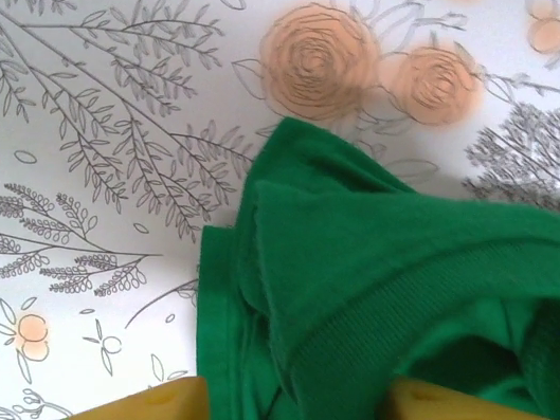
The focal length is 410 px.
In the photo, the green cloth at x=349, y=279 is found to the right of the gripper.
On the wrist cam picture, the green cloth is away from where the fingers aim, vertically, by 29mm up.
